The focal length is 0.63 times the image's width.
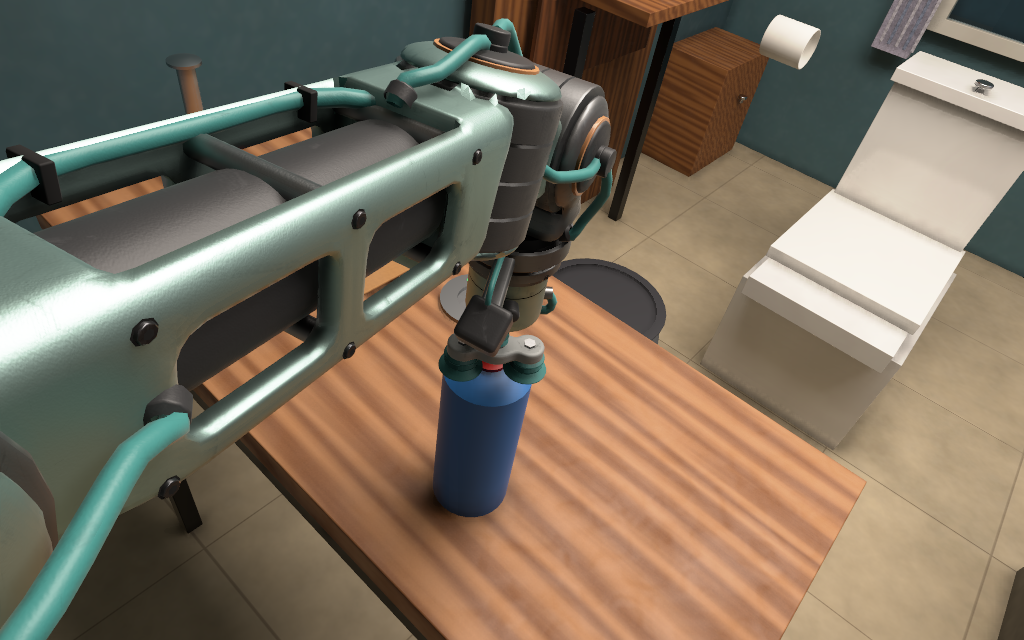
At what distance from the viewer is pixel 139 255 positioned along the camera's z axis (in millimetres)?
143

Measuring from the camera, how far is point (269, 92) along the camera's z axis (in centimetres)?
139.9

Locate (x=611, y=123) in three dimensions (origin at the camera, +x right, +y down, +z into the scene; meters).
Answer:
(0.369, -0.730, 2.419)

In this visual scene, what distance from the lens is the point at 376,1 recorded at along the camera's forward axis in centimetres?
147.9

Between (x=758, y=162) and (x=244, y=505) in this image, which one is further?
(x=758, y=162)

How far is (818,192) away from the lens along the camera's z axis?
115.45 inches

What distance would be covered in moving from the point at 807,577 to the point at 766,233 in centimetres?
221.8

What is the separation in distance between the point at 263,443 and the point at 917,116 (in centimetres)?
186.8

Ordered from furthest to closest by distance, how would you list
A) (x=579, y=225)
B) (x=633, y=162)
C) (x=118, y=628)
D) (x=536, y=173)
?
(x=633, y=162), (x=118, y=628), (x=579, y=225), (x=536, y=173)

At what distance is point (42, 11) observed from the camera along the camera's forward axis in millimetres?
1020

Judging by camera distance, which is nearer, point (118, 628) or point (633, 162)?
point (118, 628)

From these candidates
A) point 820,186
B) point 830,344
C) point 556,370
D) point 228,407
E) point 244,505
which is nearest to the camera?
point 228,407

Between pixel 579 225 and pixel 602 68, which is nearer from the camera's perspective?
pixel 579 225

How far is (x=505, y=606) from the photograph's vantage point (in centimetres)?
56.4

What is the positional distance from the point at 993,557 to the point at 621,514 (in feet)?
5.14

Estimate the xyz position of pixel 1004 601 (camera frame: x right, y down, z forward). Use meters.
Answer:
(1.190, 0.680, 1.574)

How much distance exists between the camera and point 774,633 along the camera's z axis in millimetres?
579

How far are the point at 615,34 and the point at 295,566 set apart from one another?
5.693 ft

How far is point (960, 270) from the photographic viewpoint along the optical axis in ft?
8.60

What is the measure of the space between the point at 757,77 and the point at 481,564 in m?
2.82

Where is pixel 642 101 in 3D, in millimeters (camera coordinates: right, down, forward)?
(445, -746, 2223)

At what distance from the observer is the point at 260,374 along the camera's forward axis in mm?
175

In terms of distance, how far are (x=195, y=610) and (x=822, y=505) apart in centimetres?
121.7
